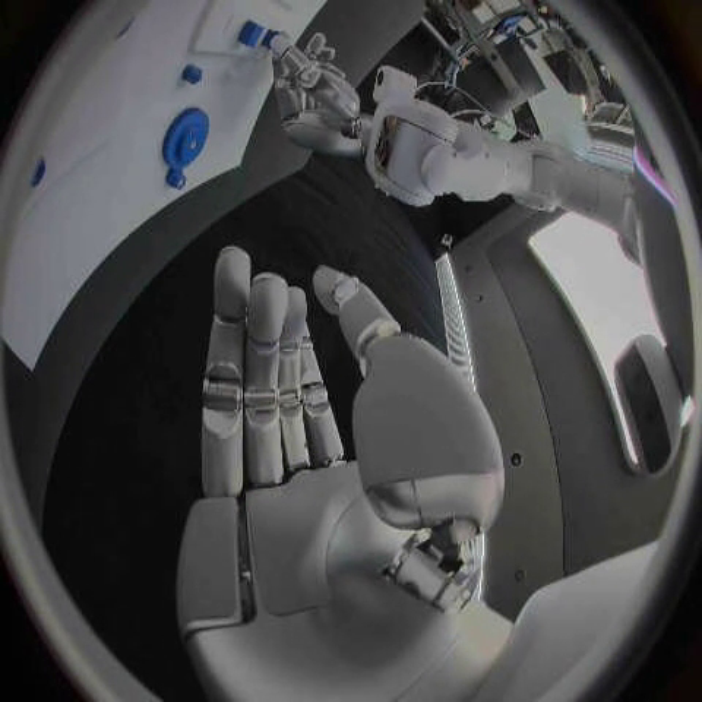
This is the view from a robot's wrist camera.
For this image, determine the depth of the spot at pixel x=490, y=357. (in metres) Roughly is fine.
around 1.49 m

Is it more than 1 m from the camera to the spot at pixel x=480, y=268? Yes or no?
yes

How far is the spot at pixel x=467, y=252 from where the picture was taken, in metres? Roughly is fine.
around 2.34 m

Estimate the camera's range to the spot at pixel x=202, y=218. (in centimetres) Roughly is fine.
around 28 cm

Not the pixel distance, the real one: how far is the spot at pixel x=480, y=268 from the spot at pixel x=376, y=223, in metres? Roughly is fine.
around 1.41 m

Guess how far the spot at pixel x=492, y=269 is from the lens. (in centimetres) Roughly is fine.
around 185 cm

